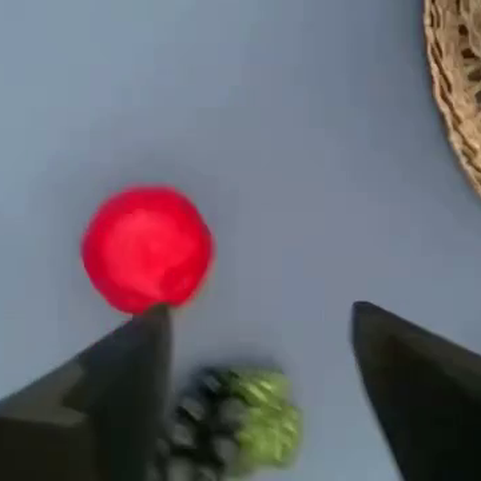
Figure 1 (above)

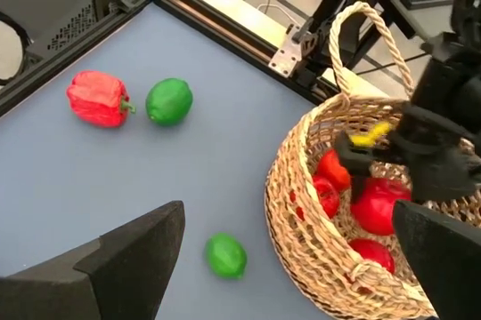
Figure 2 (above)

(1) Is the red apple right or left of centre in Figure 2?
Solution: right
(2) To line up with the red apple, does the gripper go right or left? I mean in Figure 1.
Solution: left
